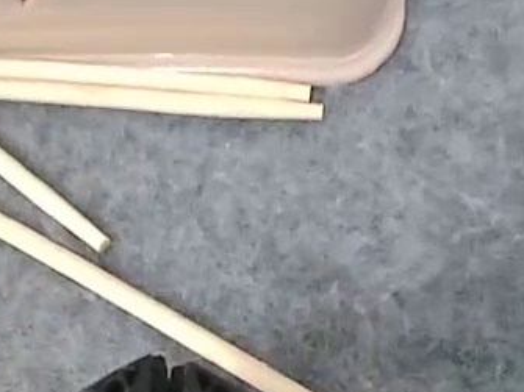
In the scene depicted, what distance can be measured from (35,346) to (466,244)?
0.103 m

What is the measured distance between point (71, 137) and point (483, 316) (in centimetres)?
11.1

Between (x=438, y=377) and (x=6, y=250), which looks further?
(x=6, y=250)

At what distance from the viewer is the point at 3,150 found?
7.18 inches

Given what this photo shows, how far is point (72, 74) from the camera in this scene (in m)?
0.186

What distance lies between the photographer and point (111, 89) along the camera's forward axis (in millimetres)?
183

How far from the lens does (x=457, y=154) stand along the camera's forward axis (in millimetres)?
170

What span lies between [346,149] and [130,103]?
5.6 cm

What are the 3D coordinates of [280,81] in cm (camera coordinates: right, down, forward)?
(0.5, -2.8, 18.1)

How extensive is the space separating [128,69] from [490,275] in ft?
0.336

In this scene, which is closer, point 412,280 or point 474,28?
point 412,280

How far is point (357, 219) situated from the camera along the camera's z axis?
16.7 centimetres

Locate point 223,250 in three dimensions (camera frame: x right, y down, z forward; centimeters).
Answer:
(-0.9, 1.3, 16.8)

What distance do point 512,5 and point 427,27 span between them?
2.1 cm

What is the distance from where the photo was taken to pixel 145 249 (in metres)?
0.170

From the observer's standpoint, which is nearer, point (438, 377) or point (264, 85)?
point (438, 377)

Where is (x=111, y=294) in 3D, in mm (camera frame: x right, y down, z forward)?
(-36, 23, 164)

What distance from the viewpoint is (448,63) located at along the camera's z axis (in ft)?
0.588

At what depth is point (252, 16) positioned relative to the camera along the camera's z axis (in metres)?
0.164

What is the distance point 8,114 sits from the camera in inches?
7.45

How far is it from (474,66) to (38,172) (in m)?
0.112
